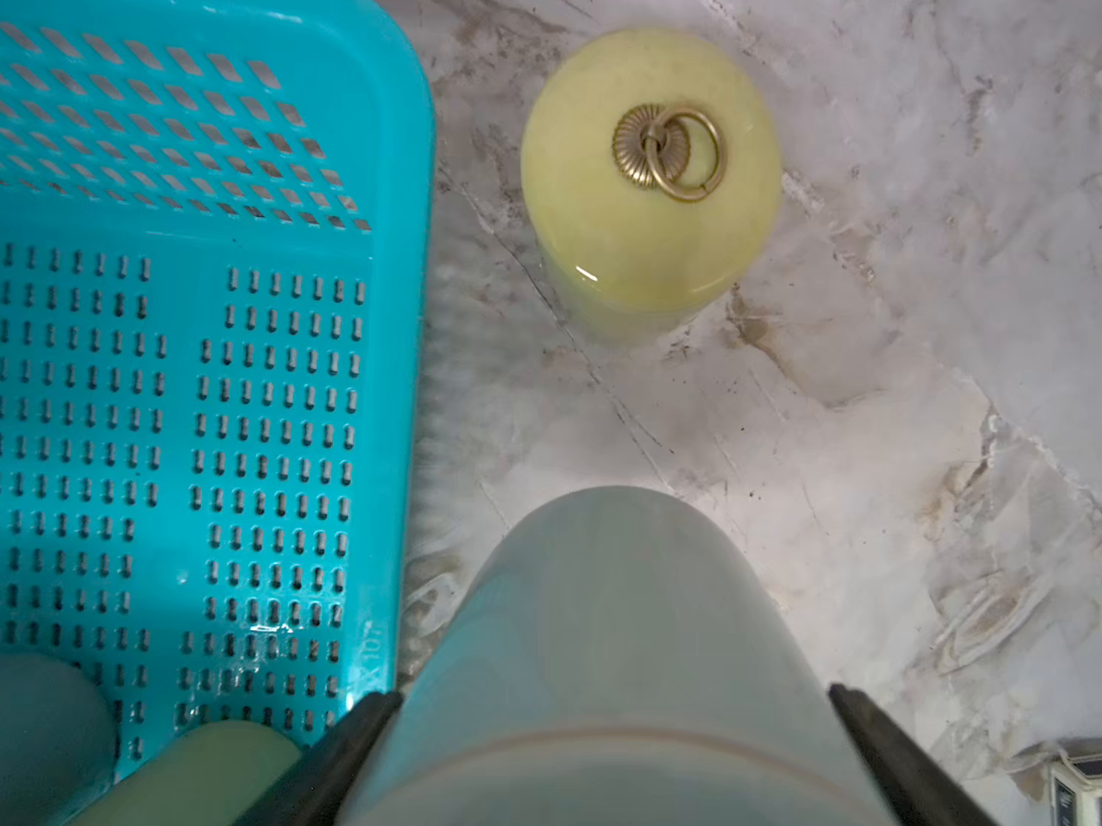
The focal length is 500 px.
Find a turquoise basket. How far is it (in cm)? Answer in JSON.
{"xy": [175, 159], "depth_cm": 17.9}
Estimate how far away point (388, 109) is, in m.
0.12
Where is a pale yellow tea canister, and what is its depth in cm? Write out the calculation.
Pixel: (650, 159)
Endpoints: (529, 214), (776, 141)
Size in the image = √((776 - 529)² + (214 - 141)²) = 258 px
Actual size ≈ 7.6 cm
Distance from the camera = focal length × actual size / size in the image = 500 × 7.6 / 258 = 14.7 cm
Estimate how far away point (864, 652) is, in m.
0.25
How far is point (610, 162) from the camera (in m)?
0.14
